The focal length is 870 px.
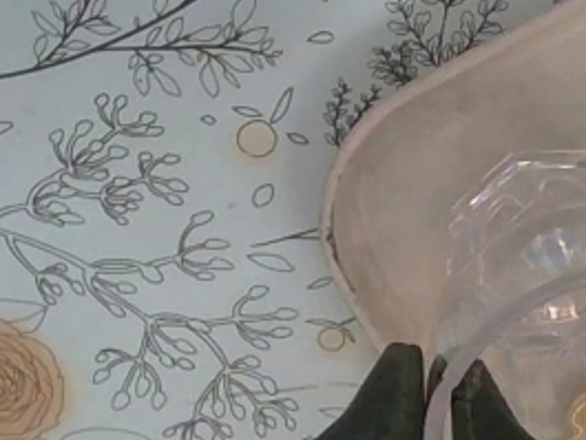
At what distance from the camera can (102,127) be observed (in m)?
0.210

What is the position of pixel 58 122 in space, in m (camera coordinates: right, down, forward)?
(-0.053, -0.022, 0.211)

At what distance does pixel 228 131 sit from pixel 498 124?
0.063 meters

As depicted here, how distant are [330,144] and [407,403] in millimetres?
103

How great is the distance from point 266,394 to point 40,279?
6.3cm

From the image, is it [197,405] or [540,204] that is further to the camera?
[197,405]

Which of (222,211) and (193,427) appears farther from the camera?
(193,427)

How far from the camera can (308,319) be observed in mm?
222

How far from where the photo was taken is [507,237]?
0.639ft

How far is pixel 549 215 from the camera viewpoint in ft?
0.629

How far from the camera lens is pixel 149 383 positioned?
0.232 meters

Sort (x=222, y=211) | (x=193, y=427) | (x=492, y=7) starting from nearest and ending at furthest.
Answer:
(x=492, y=7), (x=222, y=211), (x=193, y=427)

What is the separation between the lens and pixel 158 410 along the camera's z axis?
235 millimetres

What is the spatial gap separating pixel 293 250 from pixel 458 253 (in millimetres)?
41

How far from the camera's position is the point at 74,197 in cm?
21.6

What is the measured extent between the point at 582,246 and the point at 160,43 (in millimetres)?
106

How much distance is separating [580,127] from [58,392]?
5.86 inches

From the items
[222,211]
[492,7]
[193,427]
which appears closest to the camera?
[492,7]

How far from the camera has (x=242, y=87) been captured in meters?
0.204

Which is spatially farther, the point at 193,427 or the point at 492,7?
the point at 193,427

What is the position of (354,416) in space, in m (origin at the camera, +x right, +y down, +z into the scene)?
(0.008, 0.025, 0.108)

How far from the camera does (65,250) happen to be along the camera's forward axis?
0.221 metres

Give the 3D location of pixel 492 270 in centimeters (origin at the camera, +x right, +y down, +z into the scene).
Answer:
(4.6, 1.2, 19.7)
